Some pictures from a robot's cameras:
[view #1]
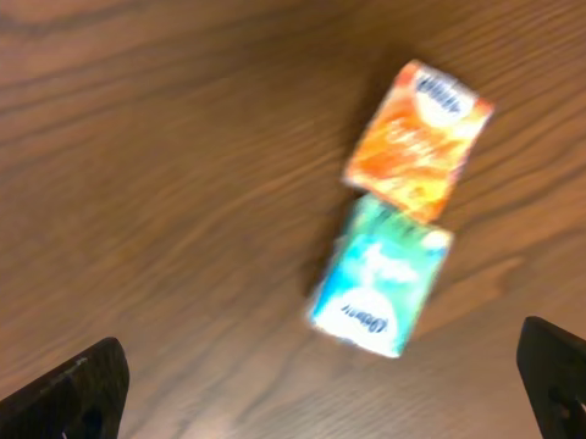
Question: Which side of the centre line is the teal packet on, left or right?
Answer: Right.

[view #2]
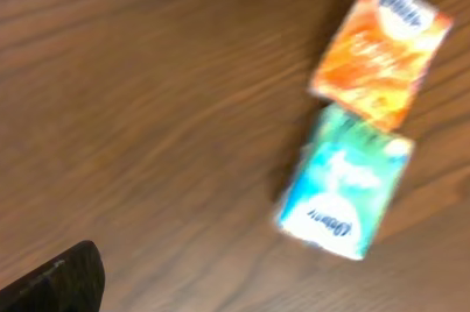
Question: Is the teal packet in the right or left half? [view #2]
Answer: Right.

